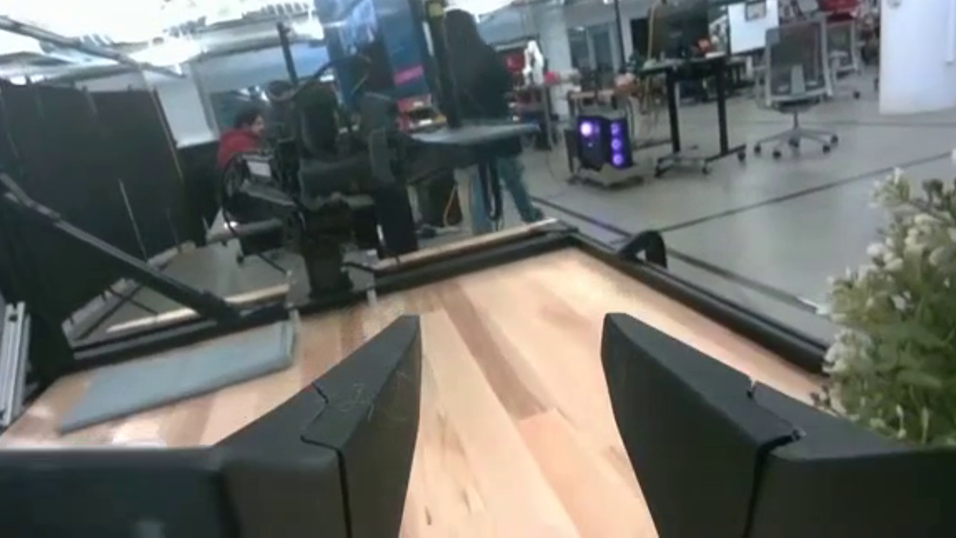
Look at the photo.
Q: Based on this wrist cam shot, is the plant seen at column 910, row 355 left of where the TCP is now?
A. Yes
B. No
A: B
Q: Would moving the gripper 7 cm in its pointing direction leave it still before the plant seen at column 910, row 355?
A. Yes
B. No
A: B
